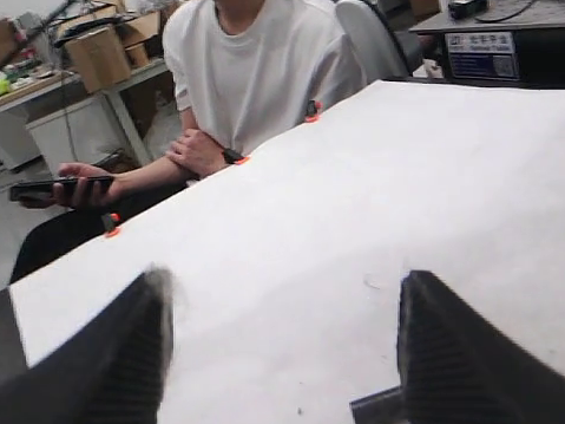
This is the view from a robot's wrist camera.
How far does the camera sit from the surface at (486, 295) (cm)? Return JSON.
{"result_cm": 39.2}
How far does the camera sit from the surface at (287, 386) (cm)? Return JSON.
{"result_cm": 38.7}
How far does the camera sit from the surface at (326, 45) (cm)? Return JSON.
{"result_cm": 90.1}
How far does the camera sit from the surface at (382, 122) (cm)? Return JSON.
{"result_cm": 72.5}
How far does the camera sit from the surface at (129, 222) (cm)? Return JSON.
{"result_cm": 73.5}
